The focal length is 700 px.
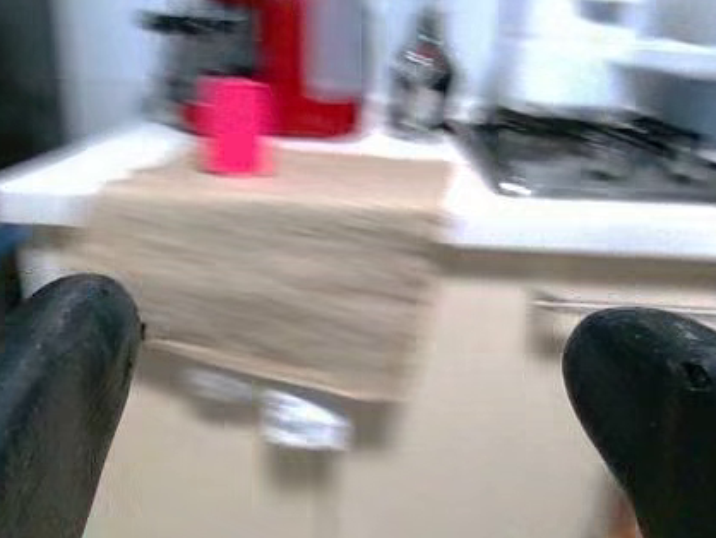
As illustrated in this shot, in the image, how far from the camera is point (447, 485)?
692 mm

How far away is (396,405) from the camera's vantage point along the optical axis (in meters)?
0.657

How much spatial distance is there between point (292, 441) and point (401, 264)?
0.201 meters

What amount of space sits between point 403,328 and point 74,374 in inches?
21.13

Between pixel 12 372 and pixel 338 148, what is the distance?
2.707ft

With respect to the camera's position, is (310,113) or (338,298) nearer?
(338,298)

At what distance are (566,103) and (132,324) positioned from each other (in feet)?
2.786

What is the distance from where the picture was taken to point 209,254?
588 mm

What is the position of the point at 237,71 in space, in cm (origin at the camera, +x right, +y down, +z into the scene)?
(-16.2, -26.6, 92.3)

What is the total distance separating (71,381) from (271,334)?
1.759 feet

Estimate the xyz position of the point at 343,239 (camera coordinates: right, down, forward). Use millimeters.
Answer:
(-13, -25, 585)

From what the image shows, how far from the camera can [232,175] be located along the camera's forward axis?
2.183 ft

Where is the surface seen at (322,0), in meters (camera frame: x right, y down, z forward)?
(-0.044, -0.332, 0.856)

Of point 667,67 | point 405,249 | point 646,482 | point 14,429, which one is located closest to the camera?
point 14,429

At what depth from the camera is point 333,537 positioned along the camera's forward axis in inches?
28.39

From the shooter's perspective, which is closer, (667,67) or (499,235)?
(499,235)

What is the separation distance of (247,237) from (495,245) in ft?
0.684

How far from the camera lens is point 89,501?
8.7 cm

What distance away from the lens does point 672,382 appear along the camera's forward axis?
82 millimetres

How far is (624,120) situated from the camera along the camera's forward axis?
897 millimetres

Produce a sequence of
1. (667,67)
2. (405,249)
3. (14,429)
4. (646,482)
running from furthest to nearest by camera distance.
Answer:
1. (667,67)
2. (405,249)
3. (646,482)
4. (14,429)

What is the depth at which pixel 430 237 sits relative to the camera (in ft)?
1.915
